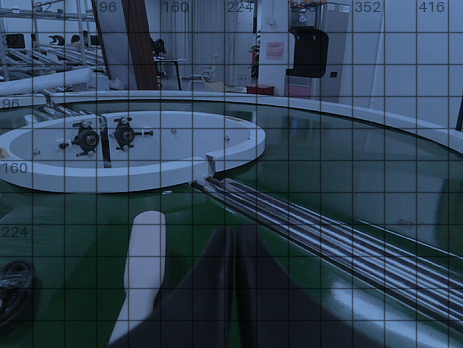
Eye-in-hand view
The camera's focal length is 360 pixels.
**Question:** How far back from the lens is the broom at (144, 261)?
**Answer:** Approx. 13.3 inches

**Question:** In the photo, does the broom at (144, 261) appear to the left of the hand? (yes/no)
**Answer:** Yes

